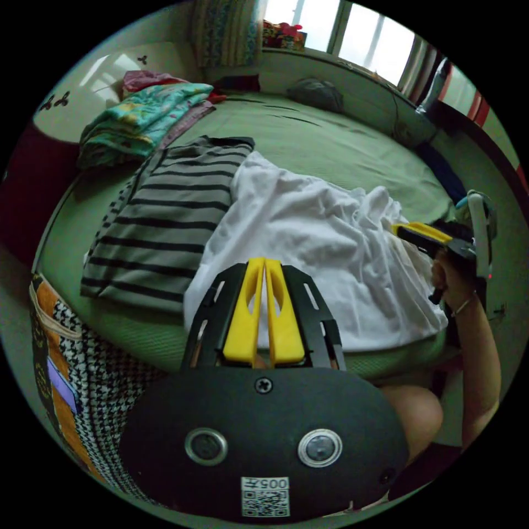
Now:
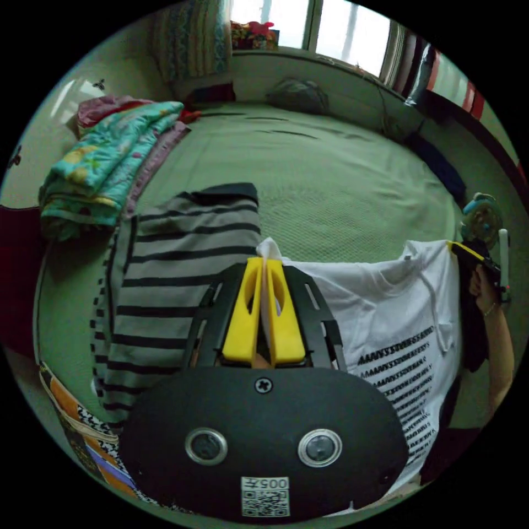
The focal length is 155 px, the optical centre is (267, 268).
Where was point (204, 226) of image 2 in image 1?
[213, 152]
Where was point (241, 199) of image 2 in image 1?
[242, 143]
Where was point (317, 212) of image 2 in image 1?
[298, 163]
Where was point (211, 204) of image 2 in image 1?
[222, 145]
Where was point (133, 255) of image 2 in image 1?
[161, 164]
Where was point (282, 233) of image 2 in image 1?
hidden
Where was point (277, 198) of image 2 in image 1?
[270, 152]
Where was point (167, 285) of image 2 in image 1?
[180, 175]
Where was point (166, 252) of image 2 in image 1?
[184, 161]
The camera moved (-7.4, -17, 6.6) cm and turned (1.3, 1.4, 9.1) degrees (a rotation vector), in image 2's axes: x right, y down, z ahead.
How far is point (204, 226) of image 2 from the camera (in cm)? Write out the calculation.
In image 1: (213, 152)
Lens distortion: too large to triangulate
Estimated depth ~ 21.7 cm
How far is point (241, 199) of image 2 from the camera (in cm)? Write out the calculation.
In image 1: (242, 143)
Lens distortion: too large to triangulate
Estimated depth ~ 24.6 cm
